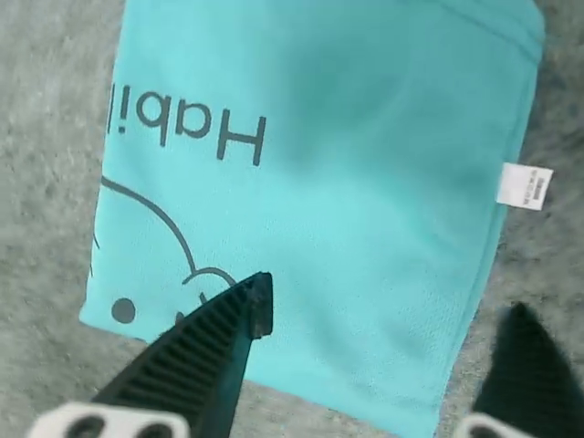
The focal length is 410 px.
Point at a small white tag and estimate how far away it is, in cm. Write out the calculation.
Position in the image: (524, 184)
Opposite edges: (499, 182), (546, 190)
Size in the image = sqrt((546 - 499)^2 + (190 - 182)^2) = 48 px
Physical size ≈ 1.8 cm
Depth = focal length * physical size / size in the image = 410 * 1.8 / 48 = 15.4 cm
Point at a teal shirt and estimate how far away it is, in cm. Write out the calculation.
Position in the image: (346, 182)
Opposite edges: (104, 151), (501, 225)
Size in the image = sqrt((501 - 104)^2 + (225 - 151)^2) = 404 px
Physical size ≈ 16.8 cm
Depth = focal length * physical size / size in the image = 410 * 16.8 / 404 = 17.0 cm
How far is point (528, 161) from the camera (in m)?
0.157
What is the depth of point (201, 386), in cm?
8.6
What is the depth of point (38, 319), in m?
0.209
